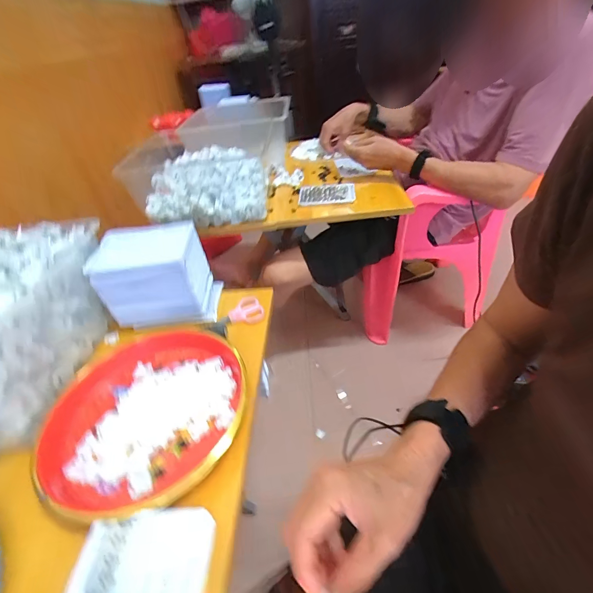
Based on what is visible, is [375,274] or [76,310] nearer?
[76,310]

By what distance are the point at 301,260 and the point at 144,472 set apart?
1.831 feet

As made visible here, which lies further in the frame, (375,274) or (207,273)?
(375,274)

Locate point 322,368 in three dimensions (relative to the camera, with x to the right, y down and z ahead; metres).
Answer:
(0.082, 0.223, 1.008)

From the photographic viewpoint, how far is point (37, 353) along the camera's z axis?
37.0cm

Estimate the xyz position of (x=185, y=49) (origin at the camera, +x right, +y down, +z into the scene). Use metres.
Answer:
(-0.507, -1.128, 1.485)

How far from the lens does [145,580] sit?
0.24 metres

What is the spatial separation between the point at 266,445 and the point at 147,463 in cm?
54.5

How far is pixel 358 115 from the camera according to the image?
3.120ft

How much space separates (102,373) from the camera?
410 mm

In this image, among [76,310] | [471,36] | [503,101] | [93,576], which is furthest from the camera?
[471,36]

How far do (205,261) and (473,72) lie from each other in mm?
901

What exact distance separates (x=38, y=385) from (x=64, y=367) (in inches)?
1.53

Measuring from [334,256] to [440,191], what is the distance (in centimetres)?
28.2

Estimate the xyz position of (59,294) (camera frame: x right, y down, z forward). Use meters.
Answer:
(-0.297, -0.002, 0.406)

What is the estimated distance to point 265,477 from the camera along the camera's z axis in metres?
0.78

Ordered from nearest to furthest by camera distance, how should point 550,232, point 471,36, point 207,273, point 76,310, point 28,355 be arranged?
point 550,232
point 28,355
point 76,310
point 207,273
point 471,36

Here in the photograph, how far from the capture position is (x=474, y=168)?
0.70 metres

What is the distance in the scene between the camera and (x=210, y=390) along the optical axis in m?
0.39

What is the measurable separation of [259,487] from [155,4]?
4.704ft

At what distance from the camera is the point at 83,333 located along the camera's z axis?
0.43 meters

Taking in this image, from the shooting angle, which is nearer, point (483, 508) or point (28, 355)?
point (483, 508)

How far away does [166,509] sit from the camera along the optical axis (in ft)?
0.90
